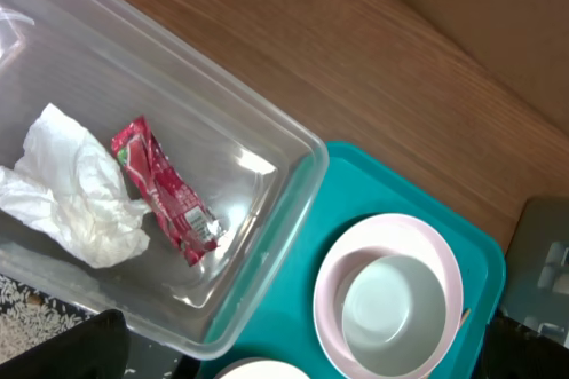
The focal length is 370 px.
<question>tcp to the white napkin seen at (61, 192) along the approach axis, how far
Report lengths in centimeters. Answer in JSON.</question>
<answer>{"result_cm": 18.6}</answer>
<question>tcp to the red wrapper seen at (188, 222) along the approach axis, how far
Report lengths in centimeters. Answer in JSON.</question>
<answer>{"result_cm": 22.3}</answer>
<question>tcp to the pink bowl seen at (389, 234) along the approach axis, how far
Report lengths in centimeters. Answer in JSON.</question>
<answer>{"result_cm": 28.7}</answer>
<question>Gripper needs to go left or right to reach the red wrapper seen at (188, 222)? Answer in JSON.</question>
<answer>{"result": "left"}</answer>
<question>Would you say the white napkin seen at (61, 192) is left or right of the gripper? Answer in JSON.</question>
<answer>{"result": "left"}</answer>
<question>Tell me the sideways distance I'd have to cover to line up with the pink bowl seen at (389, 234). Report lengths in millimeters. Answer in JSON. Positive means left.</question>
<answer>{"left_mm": -91}</answer>
